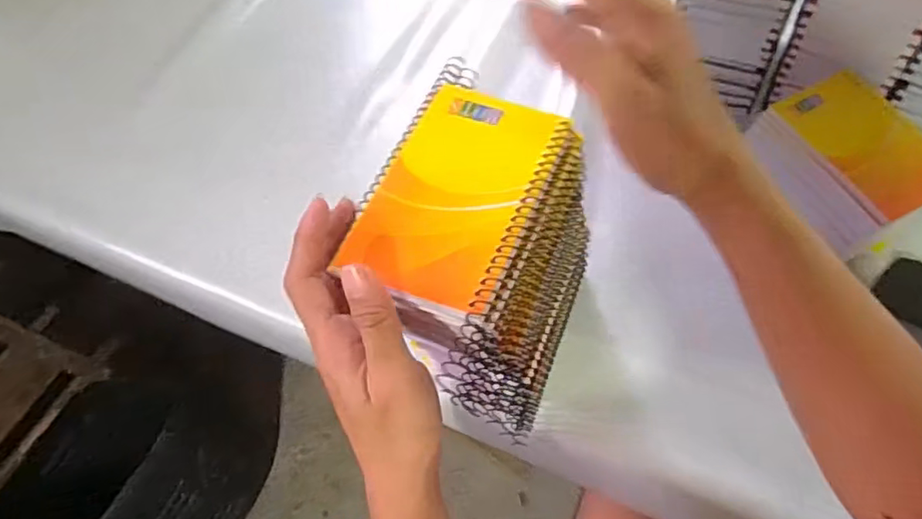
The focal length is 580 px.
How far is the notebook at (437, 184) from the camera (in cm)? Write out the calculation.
Opposite edges: (503, 100), (404, 296)
True size ≈ 11.4 cm
Size in pixels = √((503 - 404)² + (296 - 100)²) = 220 px
Depth = focal length × true size / size in pixels = 580 × 11.4 / 220 = 30.1 cm
